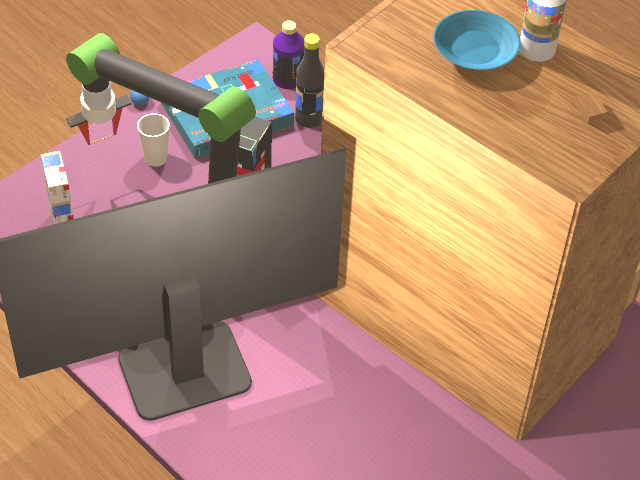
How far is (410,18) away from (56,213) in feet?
2.785

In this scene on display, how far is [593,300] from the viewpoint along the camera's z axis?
8.422ft

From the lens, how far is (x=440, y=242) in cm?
250.0

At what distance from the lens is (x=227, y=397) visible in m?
2.740

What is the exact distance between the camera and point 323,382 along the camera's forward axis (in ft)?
9.095

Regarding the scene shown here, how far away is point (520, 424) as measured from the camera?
266.9 centimetres

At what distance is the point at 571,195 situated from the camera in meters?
2.208

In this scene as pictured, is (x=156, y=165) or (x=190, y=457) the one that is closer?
(x=190, y=457)

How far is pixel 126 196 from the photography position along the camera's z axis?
3.049m

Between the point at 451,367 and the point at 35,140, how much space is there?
207.6 cm

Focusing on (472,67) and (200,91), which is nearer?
(472,67)

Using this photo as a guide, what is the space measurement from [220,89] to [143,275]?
2.590 ft

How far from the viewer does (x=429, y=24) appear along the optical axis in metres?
2.438

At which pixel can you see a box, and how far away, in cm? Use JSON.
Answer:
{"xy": [57, 187], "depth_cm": 282.3}

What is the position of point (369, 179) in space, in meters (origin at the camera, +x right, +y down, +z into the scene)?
(0.084, -0.103, 2.534)

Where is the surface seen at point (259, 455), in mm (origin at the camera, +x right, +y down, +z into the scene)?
(-109, 387, 2667)

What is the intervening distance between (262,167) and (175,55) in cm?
172.0

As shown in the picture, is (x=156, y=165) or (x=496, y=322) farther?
(x=156, y=165)

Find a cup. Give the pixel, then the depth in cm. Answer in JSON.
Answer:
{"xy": [154, 138], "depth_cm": 302.6}
